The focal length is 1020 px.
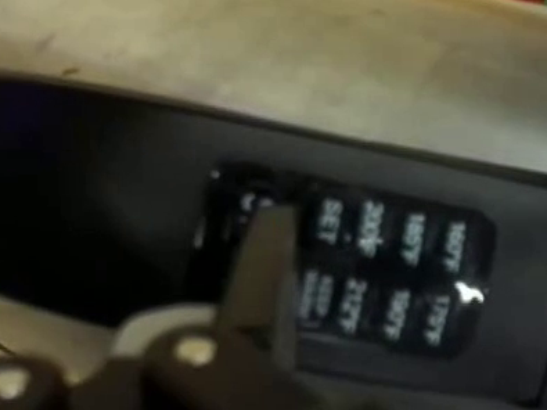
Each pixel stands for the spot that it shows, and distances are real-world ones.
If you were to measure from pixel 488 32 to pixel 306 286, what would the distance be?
0.285 feet

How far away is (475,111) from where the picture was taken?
0.206m

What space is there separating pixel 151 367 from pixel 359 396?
7.0cm

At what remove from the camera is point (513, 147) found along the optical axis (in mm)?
197

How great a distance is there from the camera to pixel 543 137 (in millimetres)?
195

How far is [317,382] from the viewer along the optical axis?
17.7 cm

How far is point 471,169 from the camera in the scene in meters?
0.172

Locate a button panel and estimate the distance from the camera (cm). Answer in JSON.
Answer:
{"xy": [396, 270], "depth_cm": 17.0}

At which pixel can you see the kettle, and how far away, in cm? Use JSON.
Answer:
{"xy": [338, 42], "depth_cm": 23.7}

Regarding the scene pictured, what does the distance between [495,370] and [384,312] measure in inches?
0.90

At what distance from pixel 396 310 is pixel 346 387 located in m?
0.017

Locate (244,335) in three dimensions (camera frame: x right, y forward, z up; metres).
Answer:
(-0.003, 0.123, -0.015)

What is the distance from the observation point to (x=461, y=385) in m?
0.176

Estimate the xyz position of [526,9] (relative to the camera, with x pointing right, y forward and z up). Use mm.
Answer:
(61, 239, 48)

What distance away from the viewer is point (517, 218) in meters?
0.172

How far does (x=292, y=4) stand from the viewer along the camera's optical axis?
0.847 ft
